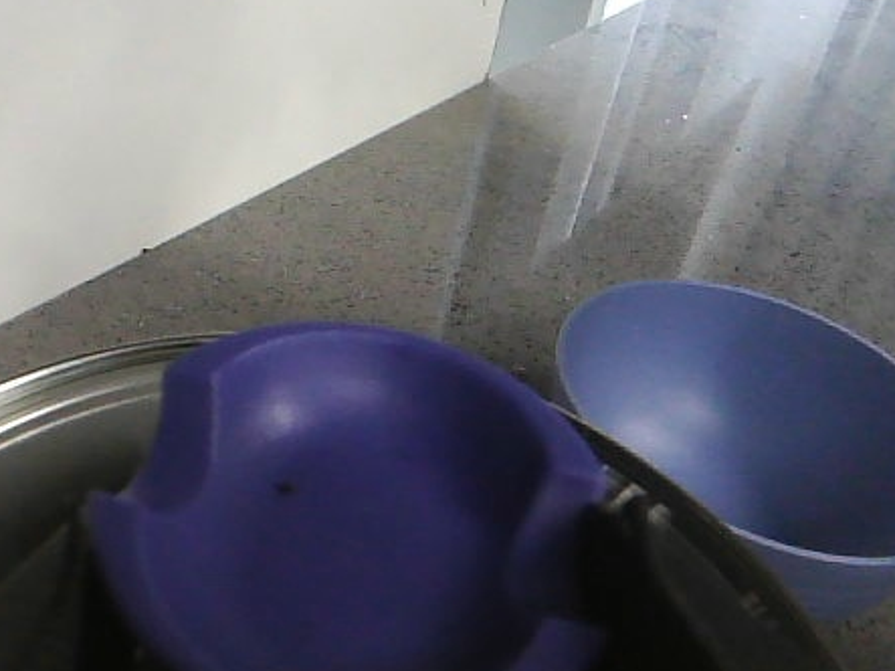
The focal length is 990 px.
How far past the fingertips, in the pointing direction, is the lighter blue bowl at pixel [788, 421]? 26.3 cm
Please say if the lighter blue bowl at pixel [788, 421] is on the left or right of the tool. right
